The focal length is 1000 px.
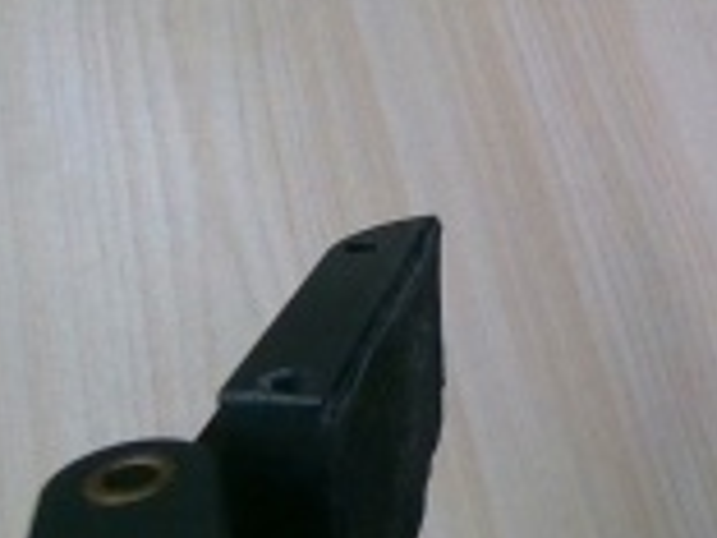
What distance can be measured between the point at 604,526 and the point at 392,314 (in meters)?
0.110

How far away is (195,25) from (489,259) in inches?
3.28

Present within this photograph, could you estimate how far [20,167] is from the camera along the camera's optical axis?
22.3 cm

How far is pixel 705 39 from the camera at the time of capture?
202mm

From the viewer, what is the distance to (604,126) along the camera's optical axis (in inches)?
7.93

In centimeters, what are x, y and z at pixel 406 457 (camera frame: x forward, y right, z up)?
(9.4, 0.5, -1.7)

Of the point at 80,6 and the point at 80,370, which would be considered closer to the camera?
the point at 80,370

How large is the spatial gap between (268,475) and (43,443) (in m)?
0.139

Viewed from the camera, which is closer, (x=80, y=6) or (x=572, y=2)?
(x=572, y=2)

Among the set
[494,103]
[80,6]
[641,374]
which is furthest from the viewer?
[80,6]

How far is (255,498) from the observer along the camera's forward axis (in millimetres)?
78

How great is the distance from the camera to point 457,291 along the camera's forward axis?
19.8 cm

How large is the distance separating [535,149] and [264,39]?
0.209 ft

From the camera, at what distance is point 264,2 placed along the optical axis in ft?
0.735

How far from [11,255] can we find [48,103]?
33mm

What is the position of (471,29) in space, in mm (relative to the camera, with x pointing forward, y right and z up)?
(213, 24, 51)

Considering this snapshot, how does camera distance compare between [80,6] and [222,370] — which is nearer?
[222,370]

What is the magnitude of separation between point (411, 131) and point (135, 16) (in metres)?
0.066

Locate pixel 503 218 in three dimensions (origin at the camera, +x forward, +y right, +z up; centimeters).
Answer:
(20.0, 2.9, 1.0)

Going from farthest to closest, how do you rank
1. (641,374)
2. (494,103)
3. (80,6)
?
1. (80,6)
2. (494,103)
3. (641,374)

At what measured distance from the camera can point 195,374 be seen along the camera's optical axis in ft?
0.668

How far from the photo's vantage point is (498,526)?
184 mm

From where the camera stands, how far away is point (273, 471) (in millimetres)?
77
